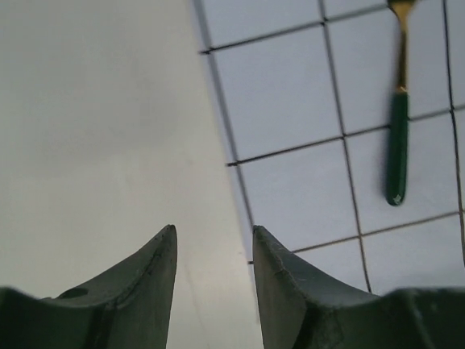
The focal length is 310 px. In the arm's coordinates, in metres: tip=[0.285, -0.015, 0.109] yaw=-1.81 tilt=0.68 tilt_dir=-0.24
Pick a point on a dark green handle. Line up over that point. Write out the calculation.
Dark green handle: pixel (397, 145)
Going straight down, the gripper lands at: (216, 193)
Error right in the picture ≈ 0.135 m
Error up in the picture ≈ 0.036 m
Picture right, in the arm's axes = (cos(yaw), sin(yaw)) = (cos(-1.81), sin(-1.81)) = (-0.237, -0.972)
Picture up, in the arm's axes = (-sin(yaw), cos(yaw)) = (0.972, -0.237)
Move = error right * picture right + error up * picture up = 0.135 * (-0.237, -0.972) + 0.036 * (0.972, -0.237) = (0.003, -0.140) m
Goal = tip + move = (0.285, -0.015) + (0.003, -0.140) = (0.288, -0.155) m
Distance to move = sqrt(0.003^2 + (-0.140)^2) = 0.140 m
Lined up before moving (within 0.02 m)? 0.140 >= 0.02, so no
